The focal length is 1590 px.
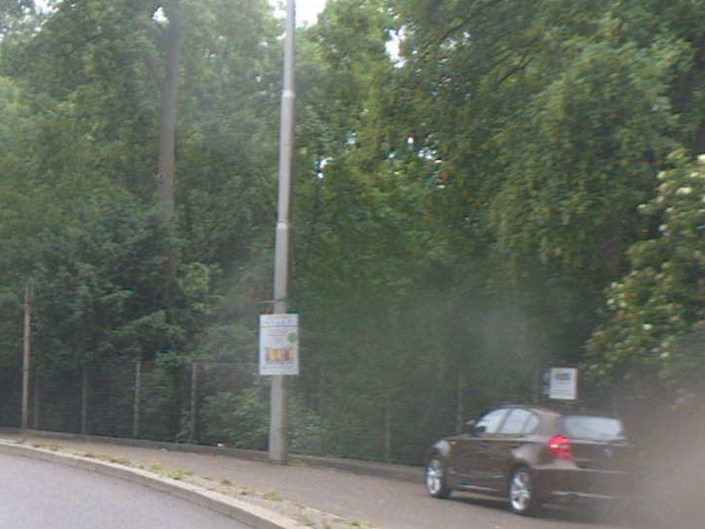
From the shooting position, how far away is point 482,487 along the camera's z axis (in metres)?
22.2

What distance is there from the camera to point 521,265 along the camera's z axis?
88.9ft

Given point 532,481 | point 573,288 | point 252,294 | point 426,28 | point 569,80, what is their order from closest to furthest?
1. point 532,481
2. point 569,80
3. point 573,288
4. point 426,28
5. point 252,294

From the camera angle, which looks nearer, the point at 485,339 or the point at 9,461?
the point at 9,461

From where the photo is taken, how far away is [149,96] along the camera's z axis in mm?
51506

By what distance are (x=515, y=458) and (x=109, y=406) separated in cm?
2638

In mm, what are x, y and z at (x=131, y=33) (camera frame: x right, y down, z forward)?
(-5855, -5802, 42274)

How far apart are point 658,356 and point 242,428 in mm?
15930

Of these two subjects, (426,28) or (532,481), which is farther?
(426,28)

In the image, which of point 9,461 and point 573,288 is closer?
point 9,461

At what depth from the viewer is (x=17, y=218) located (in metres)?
45.0

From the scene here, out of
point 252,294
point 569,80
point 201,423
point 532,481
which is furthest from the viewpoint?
point 252,294

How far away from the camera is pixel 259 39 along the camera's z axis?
172 feet

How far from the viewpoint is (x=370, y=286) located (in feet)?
170

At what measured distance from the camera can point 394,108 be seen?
104ft

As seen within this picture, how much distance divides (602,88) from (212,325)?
65.0ft

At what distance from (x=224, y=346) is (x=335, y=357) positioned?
2763 millimetres

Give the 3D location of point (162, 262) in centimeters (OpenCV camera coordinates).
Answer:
(-496, -6, 4138)

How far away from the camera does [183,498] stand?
1919 cm

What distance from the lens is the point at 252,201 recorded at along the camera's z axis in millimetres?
46919

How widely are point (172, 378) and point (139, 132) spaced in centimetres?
1296

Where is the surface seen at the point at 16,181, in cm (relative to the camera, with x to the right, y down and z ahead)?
(-973, -230, 4578)

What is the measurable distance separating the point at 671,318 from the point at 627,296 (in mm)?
857
